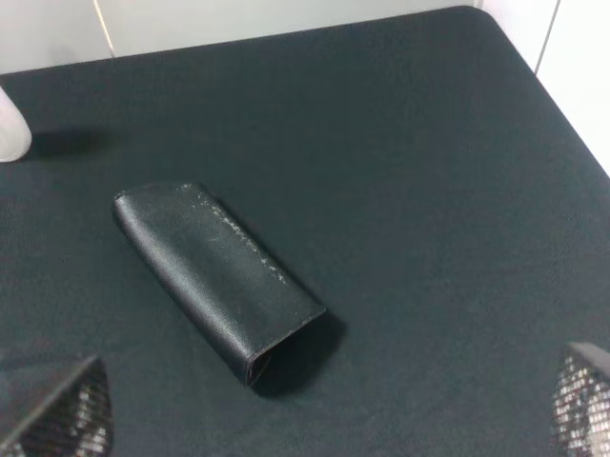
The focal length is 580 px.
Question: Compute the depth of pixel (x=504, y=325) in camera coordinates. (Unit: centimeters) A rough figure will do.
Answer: 43 centimeters.

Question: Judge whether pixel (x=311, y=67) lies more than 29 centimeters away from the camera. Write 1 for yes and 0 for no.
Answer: 1

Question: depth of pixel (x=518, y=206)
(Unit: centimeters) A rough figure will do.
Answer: 50 centimeters.

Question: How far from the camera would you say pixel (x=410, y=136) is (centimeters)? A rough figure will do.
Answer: 56 centimeters.

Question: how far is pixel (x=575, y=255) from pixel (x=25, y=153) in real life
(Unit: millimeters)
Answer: 487 millimeters.

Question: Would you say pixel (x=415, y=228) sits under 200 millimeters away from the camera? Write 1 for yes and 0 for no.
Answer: 0

